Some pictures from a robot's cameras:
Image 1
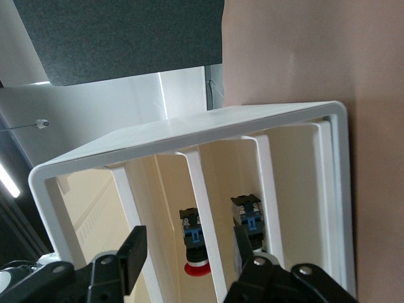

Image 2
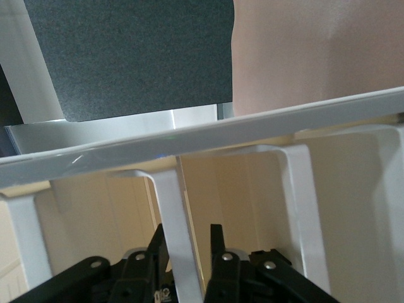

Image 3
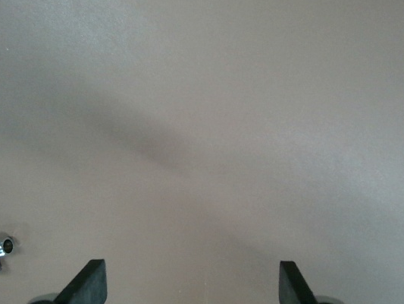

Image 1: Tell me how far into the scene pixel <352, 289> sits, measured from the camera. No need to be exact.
The distance from the camera to pixel <352, 289> is 28 cm.
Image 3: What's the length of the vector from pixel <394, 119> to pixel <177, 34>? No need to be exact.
Measured in 3D, the distance from pixel <394, 119> to pixel <177, 34> is 23 cm.
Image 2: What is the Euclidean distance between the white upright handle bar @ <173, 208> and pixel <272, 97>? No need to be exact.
The Euclidean distance from the white upright handle bar @ <173, 208> to pixel <272, 97> measures 29 cm.
